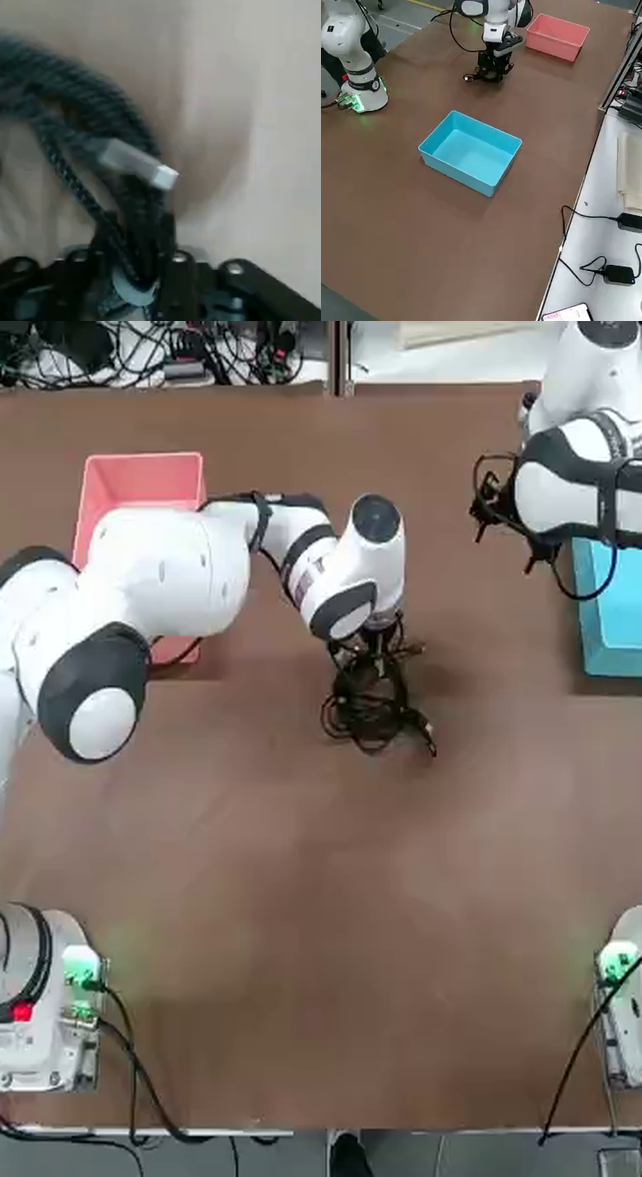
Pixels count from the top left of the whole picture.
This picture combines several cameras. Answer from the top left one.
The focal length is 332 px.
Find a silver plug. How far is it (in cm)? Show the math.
Pixel: (139, 163)
Endpoints: (104, 148), (174, 184)
Span in pixels = √((174 − 104)² + (184 − 148)²) = 79 px
True span ≈ 2.8 cm
Depth = focal length × true span ÷ span in pixels = 332 × 2.8 ÷ 79 = 11.8 cm
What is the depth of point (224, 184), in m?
0.15
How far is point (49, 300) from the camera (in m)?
0.08
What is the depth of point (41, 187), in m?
0.15
